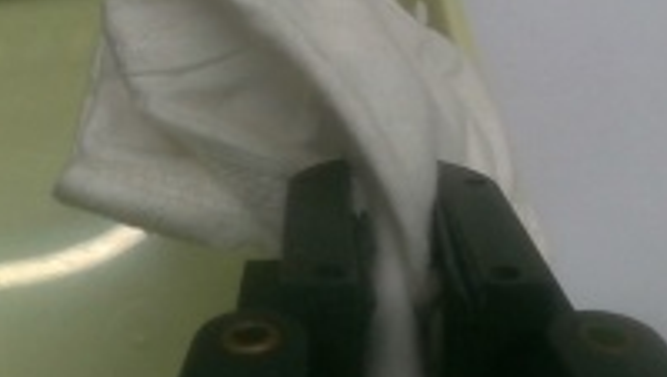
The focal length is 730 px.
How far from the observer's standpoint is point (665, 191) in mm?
310

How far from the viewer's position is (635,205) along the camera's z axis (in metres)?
0.30

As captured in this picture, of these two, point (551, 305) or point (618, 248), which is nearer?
point (551, 305)

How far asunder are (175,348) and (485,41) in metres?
0.17

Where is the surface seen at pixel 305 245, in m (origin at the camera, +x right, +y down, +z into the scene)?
(-0.003, 0.007, 0.084)

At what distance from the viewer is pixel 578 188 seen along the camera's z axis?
0.30 meters

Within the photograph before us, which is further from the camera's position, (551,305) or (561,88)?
(561,88)

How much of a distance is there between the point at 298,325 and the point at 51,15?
229 mm

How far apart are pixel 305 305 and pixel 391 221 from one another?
23 mm

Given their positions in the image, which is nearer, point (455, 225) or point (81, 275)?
point (455, 225)

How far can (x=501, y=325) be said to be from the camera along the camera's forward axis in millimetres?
77

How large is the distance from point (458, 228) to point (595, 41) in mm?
258

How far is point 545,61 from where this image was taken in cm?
30.9

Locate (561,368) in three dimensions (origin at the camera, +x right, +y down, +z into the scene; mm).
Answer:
(22, 17, 69)

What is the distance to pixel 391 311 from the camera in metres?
0.09

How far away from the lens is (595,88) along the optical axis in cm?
31.2

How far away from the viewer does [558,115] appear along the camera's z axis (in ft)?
1.00

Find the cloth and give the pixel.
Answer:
(278, 95)
